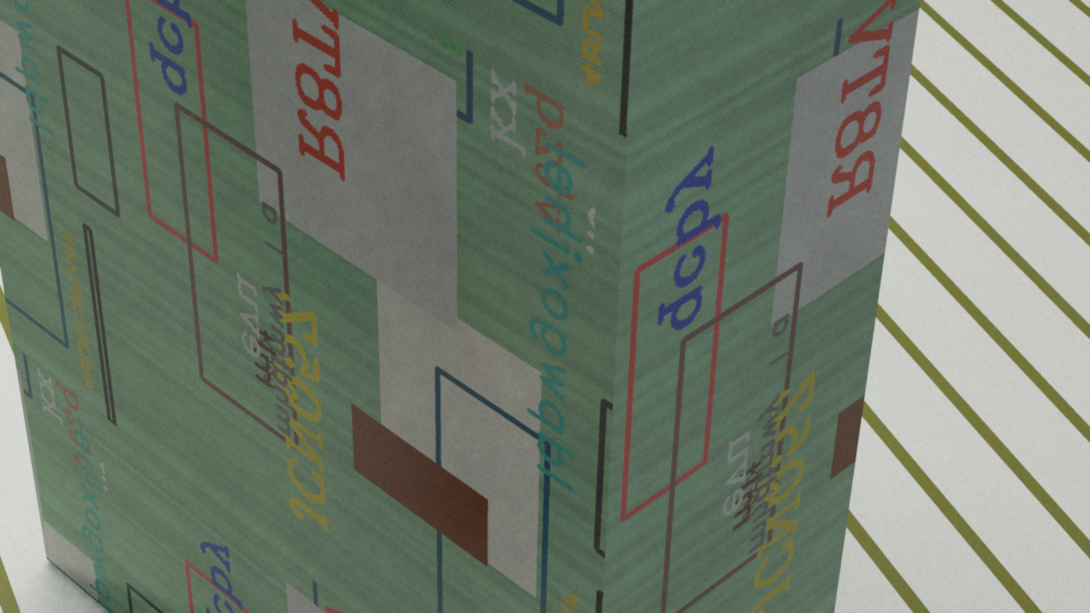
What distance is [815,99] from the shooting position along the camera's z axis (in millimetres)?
304

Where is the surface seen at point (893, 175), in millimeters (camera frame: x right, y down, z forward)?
(50, -19, 329)

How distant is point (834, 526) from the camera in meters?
0.370

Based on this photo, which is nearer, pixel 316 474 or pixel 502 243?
pixel 502 243

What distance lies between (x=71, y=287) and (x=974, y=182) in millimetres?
267

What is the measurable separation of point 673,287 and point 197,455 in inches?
5.08

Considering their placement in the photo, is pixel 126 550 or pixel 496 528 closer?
pixel 496 528

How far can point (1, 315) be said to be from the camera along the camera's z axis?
0.535 m

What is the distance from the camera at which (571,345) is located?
30.3 centimetres

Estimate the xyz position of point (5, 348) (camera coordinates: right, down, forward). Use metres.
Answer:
(-0.124, 0.010, 0.525)

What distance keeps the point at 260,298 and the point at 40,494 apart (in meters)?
0.121

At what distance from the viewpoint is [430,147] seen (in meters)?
0.306

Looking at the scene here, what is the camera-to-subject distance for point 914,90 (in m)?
0.620

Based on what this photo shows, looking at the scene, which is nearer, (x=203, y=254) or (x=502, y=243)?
(x=502, y=243)

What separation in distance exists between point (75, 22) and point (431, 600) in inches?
4.24

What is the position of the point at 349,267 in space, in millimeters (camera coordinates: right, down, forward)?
(-29, -6, 335)

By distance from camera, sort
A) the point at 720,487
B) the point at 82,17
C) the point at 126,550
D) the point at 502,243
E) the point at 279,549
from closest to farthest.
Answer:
the point at 502,243, the point at 720,487, the point at 82,17, the point at 279,549, the point at 126,550

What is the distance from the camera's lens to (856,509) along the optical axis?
1.602ft

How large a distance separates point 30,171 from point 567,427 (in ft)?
0.433

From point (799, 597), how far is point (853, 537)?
11.1cm

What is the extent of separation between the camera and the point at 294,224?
341mm

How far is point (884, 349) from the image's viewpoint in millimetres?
532

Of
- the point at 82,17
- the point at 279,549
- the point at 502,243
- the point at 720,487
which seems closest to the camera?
the point at 502,243
